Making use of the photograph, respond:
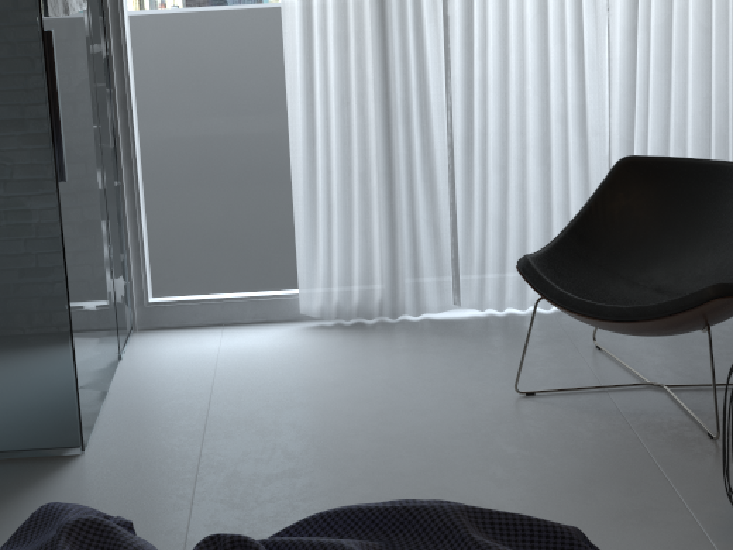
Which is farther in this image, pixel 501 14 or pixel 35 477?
pixel 501 14

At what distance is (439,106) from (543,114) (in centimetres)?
39

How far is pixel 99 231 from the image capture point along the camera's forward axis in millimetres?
4254

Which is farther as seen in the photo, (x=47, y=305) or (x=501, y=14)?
(x=501, y=14)

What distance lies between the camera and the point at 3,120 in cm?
350

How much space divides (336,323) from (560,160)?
108 cm

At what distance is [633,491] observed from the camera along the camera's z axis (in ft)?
11.1

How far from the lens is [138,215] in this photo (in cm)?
482

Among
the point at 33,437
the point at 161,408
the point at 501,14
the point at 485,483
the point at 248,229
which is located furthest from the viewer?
the point at 248,229

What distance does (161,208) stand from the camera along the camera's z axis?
16.0 feet

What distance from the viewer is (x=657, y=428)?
379 centimetres

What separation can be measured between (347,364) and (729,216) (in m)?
1.39

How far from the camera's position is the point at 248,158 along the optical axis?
191 inches

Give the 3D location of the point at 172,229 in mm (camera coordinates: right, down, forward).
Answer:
(-766, -182, 4894)

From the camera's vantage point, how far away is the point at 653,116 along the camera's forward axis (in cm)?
479

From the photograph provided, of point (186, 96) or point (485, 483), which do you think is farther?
point (186, 96)

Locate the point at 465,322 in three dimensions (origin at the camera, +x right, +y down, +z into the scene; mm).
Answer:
(382, 179, 4853)

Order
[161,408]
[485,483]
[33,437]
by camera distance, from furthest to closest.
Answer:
[161,408] → [33,437] → [485,483]

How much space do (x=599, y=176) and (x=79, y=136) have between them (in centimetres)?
202

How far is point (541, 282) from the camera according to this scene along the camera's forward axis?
3.88 m

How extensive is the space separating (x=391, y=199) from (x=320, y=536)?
113 inches

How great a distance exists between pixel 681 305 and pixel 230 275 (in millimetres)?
1980

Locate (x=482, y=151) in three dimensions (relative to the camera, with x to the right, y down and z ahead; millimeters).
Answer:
(443, -472, 4749)
